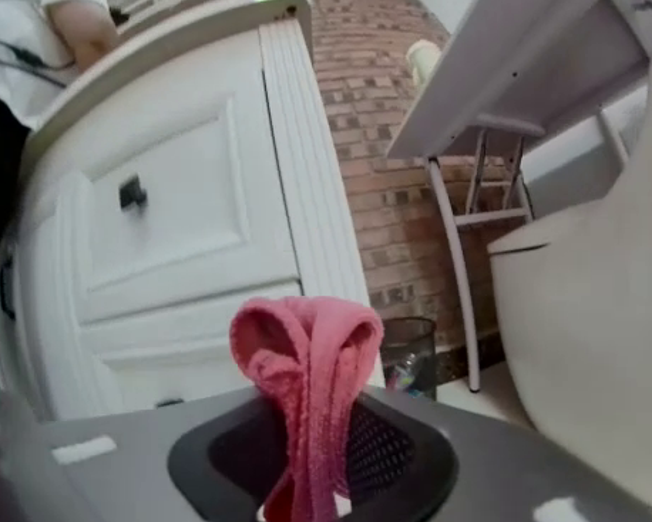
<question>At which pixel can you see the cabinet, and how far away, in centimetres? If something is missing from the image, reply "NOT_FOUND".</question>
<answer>[181, 215], 17.9 cm</answer>
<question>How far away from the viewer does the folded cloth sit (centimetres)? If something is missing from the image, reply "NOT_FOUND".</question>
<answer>8.0</answer>
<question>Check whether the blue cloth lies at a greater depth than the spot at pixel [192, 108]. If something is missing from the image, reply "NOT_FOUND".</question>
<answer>NOT_FOUND</answer>
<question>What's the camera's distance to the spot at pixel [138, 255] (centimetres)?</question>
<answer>17.7</answer>
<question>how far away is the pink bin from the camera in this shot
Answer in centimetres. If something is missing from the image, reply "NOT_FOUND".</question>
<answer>NOT_FOUND</answer>
